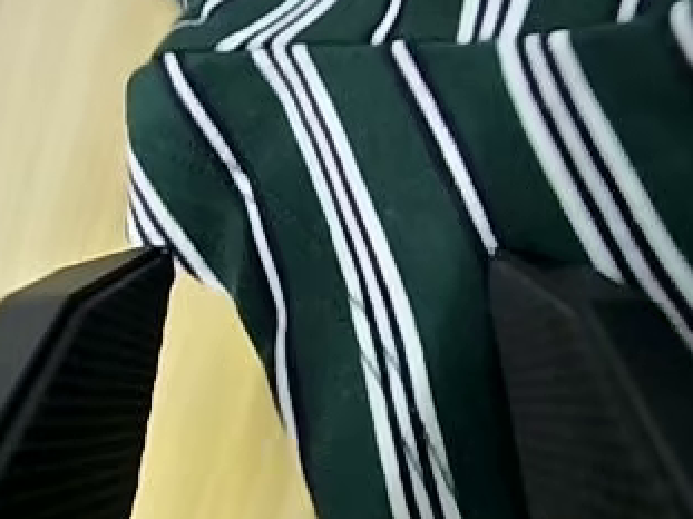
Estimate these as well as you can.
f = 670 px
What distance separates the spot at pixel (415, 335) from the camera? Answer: 4.0 in
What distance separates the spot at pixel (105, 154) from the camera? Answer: 7.6 in
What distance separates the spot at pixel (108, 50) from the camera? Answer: 8.0 in
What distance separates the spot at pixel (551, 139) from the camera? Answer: 3.8 in
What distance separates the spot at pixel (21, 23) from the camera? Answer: 10.3 in
